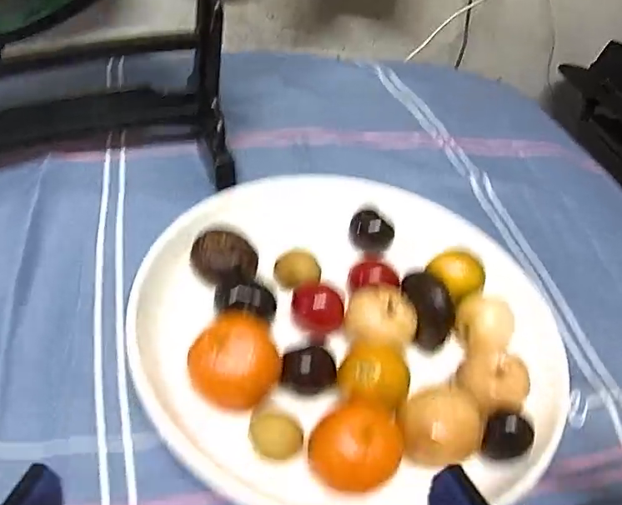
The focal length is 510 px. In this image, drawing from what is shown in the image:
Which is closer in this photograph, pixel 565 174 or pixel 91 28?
pixel 565 174

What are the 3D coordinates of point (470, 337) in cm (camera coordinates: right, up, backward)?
(9.7, -4.8, -29.5)

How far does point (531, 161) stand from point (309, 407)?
14.74 inches

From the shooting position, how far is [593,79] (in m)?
1.097

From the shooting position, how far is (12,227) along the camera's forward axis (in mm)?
334

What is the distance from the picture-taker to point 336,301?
0.946 feet

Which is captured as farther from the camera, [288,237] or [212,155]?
[212,155]

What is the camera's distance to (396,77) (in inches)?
23.29

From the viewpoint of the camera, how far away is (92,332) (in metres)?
0.280

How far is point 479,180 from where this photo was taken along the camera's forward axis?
0.448 meters

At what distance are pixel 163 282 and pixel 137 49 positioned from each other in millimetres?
210

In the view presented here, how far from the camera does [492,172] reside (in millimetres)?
464

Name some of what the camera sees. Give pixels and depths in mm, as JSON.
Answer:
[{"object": "round white plate", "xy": [178, 265], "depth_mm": 300}]

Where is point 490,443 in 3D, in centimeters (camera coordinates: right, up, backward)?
(9.4, -9.3, -23.6)

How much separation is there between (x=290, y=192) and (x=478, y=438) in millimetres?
208

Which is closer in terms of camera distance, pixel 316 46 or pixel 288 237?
pixel 288 237

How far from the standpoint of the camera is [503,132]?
1.745 feet

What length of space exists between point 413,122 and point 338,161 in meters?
0.121
